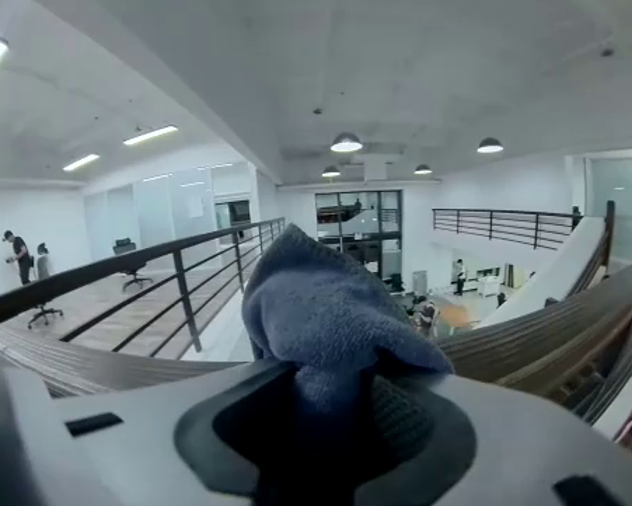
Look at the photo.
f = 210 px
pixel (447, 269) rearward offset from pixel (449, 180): 1.9 m
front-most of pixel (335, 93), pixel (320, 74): Pixel (320, 74)
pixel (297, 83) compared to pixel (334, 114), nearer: Pixel (297, 83)
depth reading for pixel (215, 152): 4.6 m
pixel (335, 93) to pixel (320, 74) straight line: 0.6 m
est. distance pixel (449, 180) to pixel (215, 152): 7.9 m
